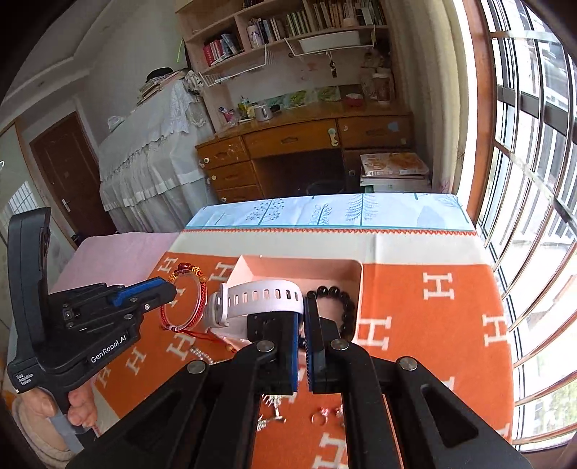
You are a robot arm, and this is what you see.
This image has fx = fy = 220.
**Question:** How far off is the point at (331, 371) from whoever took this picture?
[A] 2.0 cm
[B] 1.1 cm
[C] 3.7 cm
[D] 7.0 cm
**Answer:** [D]

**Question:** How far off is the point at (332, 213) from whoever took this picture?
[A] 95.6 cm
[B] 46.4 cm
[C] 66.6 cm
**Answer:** [B]

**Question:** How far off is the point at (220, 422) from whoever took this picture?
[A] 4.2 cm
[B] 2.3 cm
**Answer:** [A]

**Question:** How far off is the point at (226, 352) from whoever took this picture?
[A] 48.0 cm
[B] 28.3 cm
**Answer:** [B]

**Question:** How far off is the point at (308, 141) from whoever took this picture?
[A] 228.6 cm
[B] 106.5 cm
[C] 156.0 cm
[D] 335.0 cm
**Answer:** [B]

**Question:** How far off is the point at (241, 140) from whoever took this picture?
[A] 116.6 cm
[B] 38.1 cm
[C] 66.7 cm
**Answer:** [A]

